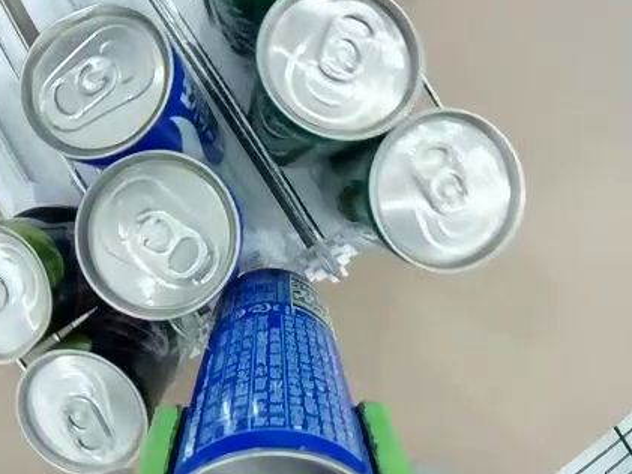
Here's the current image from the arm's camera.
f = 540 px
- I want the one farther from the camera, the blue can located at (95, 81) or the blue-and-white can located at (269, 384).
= blue can
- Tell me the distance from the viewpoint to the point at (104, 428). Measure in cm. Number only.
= 17.9
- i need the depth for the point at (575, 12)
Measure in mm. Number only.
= 314
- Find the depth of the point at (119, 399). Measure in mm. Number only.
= 179
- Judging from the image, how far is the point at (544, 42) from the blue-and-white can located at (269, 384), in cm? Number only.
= 29.5
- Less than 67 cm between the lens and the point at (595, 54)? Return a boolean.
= True
